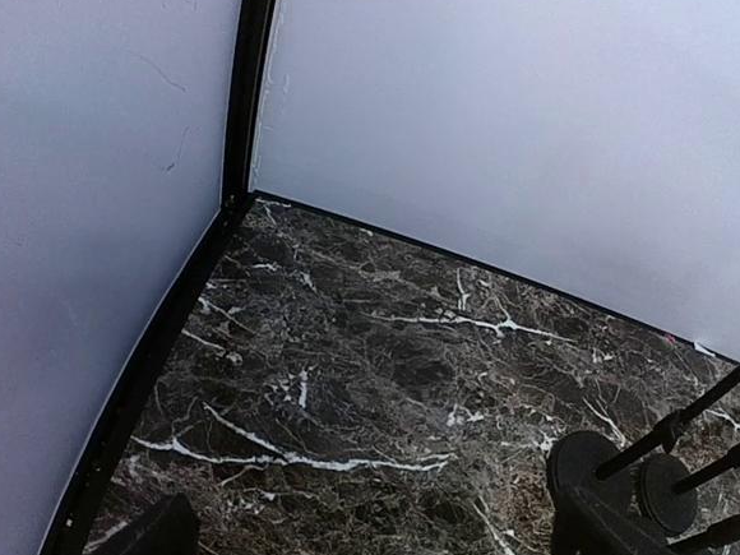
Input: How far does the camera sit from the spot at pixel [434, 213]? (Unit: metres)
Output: 0.577
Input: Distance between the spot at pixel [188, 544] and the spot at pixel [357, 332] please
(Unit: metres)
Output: 0.374
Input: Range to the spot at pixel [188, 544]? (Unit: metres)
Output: 0.084
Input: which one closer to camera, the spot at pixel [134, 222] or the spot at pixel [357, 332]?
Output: spot at pixel [134, 222]
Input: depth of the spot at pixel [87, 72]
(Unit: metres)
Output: 0.213
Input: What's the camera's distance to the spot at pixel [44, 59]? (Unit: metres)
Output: 0.170
